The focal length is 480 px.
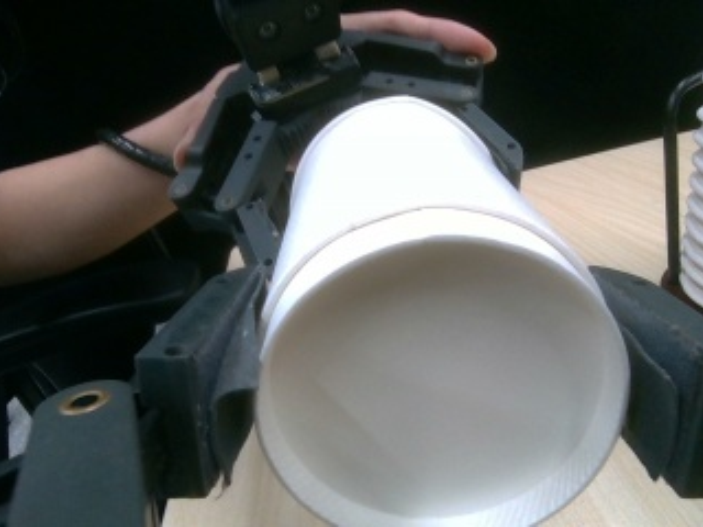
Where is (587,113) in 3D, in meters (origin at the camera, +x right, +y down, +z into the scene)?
(0.396, -0.252, 0.773)

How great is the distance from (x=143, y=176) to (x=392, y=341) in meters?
0.30

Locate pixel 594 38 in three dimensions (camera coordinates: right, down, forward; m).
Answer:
(0.390, -0.362, 0.739)

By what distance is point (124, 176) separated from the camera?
0.33 m

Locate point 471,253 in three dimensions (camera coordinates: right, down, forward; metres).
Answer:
(0.017, -0.001, 0.066)

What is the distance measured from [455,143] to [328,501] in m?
0.08

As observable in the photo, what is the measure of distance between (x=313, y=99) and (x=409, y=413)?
0.15 m

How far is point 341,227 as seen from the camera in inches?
2.88

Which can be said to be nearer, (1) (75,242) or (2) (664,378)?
(2) (664,378)

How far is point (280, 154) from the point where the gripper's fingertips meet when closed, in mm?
108

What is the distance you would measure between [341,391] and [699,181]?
25.1cm

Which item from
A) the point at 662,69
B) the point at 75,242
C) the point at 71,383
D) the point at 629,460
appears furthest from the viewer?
the point at 662,69

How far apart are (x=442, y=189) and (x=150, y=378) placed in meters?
0.05

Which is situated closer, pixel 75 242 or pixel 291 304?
pixel 291 304

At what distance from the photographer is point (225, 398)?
71 mm

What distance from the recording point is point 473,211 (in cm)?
7.0

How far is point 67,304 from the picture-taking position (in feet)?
1.49

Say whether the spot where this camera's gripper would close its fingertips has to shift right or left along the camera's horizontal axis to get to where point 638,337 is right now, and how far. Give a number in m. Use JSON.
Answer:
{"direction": "right", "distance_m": 0.032}

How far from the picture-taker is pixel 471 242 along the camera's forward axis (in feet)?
0.21

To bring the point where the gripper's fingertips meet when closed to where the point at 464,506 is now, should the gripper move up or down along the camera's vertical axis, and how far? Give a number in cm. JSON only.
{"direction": "down", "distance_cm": 3.5}

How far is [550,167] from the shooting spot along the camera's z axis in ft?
1.73

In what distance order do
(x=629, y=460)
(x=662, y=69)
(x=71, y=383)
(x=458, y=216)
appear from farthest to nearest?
(x=662, y=69) → (x=71, y=383) → (x=629, y=460) → (x=458, y=216)

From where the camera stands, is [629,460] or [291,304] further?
[629,460]

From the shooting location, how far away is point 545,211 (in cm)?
43.2

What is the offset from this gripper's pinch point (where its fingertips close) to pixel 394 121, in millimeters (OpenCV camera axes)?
(-5, -44, 14)

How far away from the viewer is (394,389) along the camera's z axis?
7.6 centimetres
